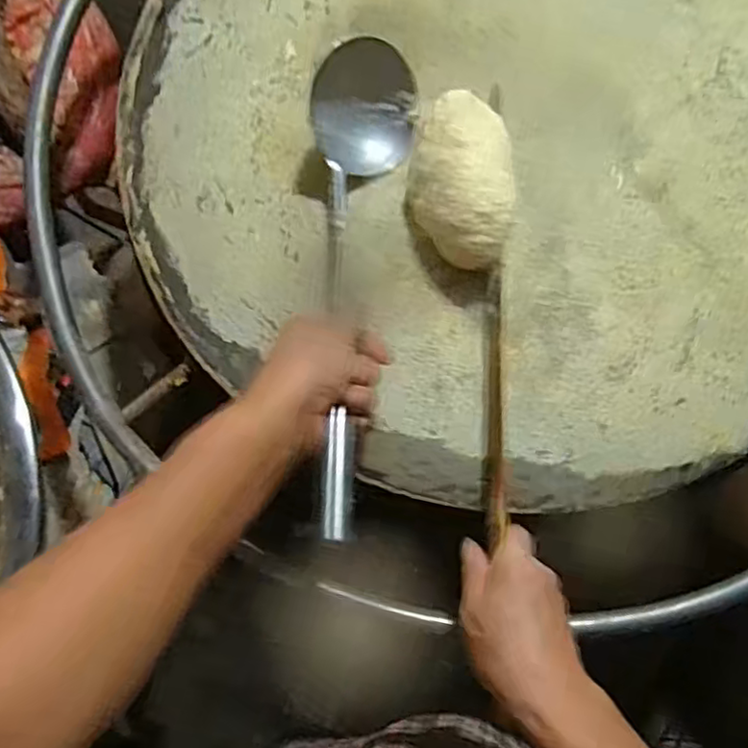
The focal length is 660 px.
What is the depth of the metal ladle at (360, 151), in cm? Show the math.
Opposite edges: (347, 38), (347, 541)
Actual size: about 35.3 cm
Size in pixels = 541 - 38 = 503 px
Distance from the camera = focal length * actual size / size in pixels = 660 * 35.3 / 503 = 46.3 cm
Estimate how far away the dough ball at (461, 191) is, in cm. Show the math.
Opposite edges: (474, 93), (451, 266)
Actual size: about 13.1 cm
Size in pixels = sqrt((474 - 451)^2 + (266 - 93)^2) = 175 px
Distance from the camera = focal length * actual size / size in pixels = 660 * 13.1 / 175 = 49.4 cm
